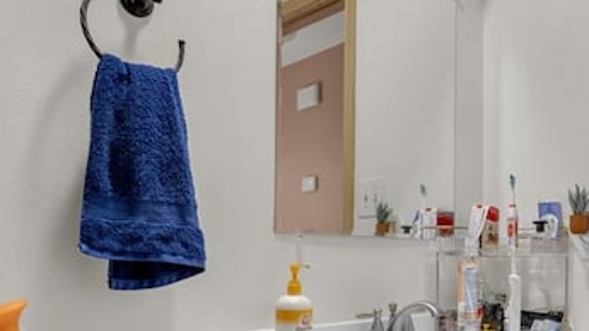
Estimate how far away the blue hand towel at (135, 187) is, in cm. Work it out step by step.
Edges: (111, 54), (146, 289)
Physical size ≈ 37.0 cm
Apparent size = √((146 − 111)² + (289 − 54)²) = 238 px
Focal length ≈ 610 px
Depth = focal length × physical size ÷ apparent size = 610 × 37.0 ÷ 238 = 94.8 cm
